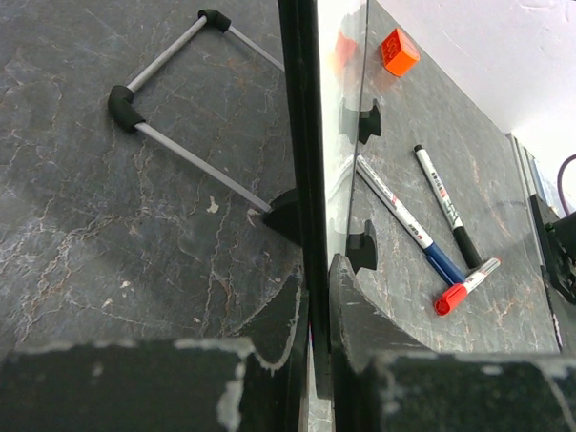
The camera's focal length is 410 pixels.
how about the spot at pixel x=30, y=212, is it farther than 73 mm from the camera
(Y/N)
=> Y
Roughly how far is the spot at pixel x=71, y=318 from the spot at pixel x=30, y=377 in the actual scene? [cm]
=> 13.7 cm
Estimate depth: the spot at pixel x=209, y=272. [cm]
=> 20.2 cm
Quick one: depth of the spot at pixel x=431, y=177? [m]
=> 0.403 m
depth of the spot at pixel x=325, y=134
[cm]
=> 8.4 cm
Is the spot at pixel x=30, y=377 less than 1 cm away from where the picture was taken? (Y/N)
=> N
